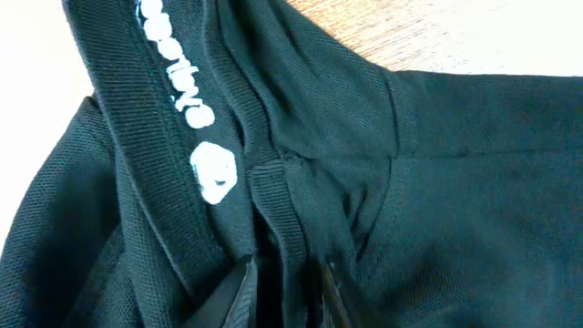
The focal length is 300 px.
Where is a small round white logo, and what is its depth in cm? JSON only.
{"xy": [214, 173], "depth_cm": 9.8}
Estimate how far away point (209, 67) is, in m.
0.096
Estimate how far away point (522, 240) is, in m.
0.110
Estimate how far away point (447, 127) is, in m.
0.110
